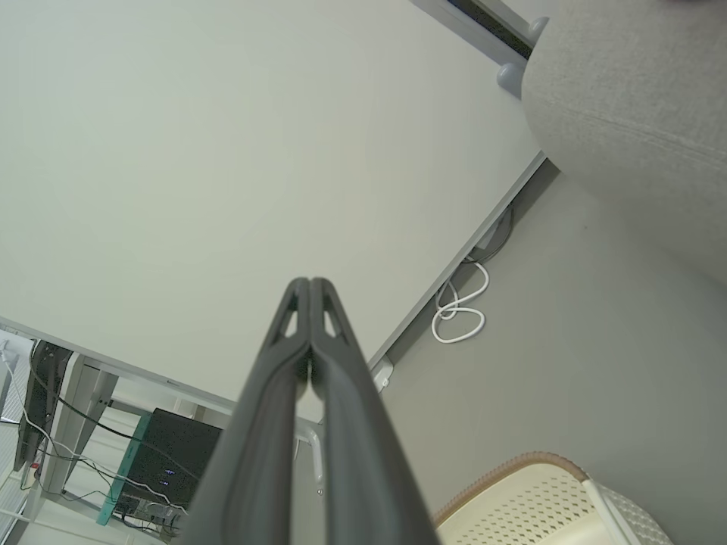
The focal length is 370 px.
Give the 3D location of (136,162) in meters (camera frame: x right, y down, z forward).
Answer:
(-0.416, -0.203, 0.628)

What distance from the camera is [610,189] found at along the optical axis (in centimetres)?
33.7

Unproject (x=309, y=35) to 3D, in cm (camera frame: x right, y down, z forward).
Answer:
(-8.7, -38.0, 57.9)

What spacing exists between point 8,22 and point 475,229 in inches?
35.51

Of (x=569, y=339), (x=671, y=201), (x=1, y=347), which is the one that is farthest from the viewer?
(x=1, y=347)

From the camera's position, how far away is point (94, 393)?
110.8 cm

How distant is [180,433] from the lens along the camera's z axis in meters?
2.030

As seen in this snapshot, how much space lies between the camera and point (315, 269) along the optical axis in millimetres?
792

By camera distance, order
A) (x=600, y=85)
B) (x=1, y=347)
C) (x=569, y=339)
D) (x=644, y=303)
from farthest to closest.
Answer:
(x=1, y=347), (x=569, y=339), (x=644, y=303), (x=600, y=85)

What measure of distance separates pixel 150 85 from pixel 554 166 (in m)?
0.790

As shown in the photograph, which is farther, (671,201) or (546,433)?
(546,433)

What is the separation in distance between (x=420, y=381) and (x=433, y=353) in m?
0.070

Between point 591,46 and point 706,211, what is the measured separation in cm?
16.2

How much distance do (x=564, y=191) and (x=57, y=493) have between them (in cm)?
204.7

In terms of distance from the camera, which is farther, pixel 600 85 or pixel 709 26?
pixel 600 85

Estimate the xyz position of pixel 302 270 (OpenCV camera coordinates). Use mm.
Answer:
(-133, -4, 787)

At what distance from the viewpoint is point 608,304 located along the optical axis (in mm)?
594

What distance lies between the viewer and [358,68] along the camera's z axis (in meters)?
0.615

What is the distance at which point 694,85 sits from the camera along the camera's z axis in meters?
0.220

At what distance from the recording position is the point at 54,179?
61.6cm

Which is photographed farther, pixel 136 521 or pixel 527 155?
pixel 136 521

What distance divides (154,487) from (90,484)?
296 mm

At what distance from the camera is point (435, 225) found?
2.580ft
